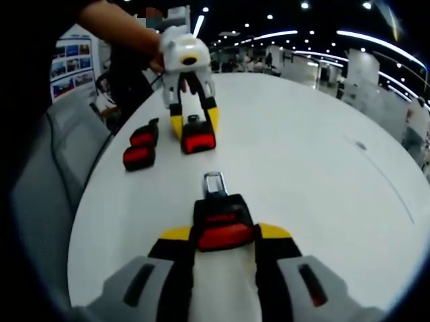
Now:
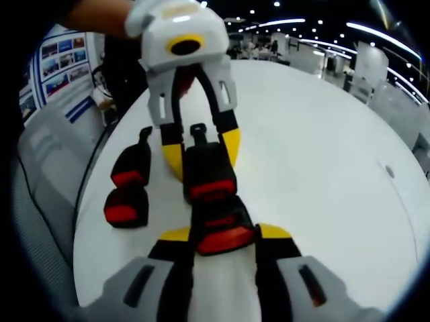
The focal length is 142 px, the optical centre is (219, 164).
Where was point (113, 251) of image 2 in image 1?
[122, 188]
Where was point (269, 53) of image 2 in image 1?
[264, 66]
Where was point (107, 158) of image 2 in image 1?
[121, 138]
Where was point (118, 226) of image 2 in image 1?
[131, 167]
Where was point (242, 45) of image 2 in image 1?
[237, 59]
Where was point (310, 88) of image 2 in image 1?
[292, 92]
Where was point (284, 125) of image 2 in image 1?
[258, 114]
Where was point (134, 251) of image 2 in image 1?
[139, 183]
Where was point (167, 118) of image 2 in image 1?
[174, 100]
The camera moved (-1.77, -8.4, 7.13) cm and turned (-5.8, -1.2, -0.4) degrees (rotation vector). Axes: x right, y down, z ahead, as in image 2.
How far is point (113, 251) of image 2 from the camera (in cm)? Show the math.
Same point in image 1: (122, 188)
Lens distortion: too large to triangulate
Depth: about 10.4 cm
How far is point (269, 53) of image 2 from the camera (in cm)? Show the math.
Same point in image 1: (264, 66)
Lens distortion: too large to triangulate
Depth: about 377.4 cm
